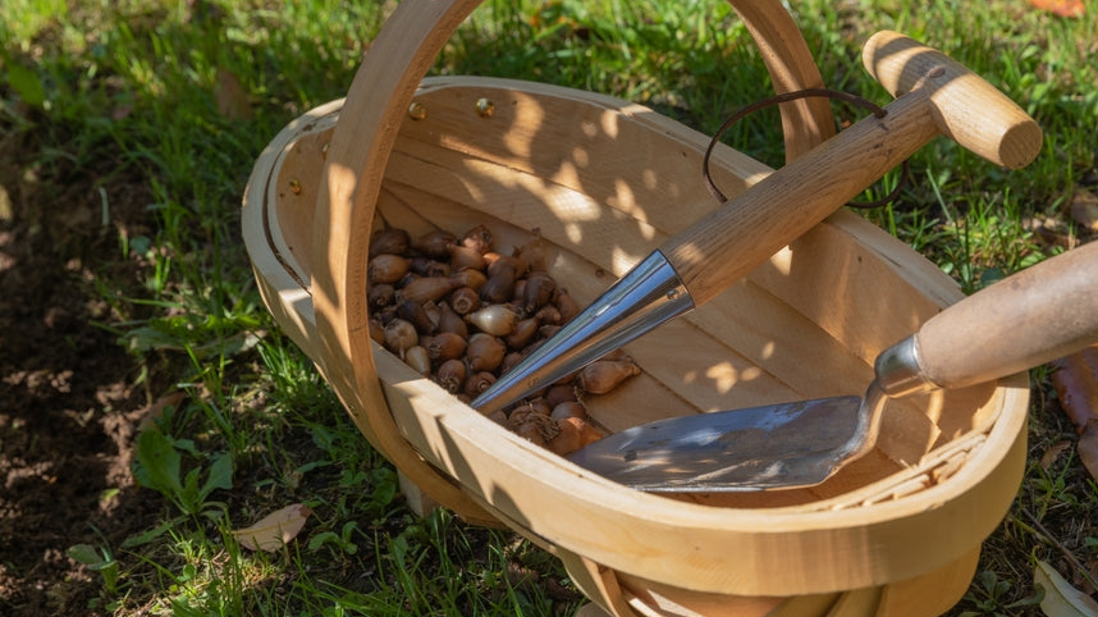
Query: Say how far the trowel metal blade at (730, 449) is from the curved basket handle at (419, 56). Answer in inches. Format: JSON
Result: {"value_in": 10.7}
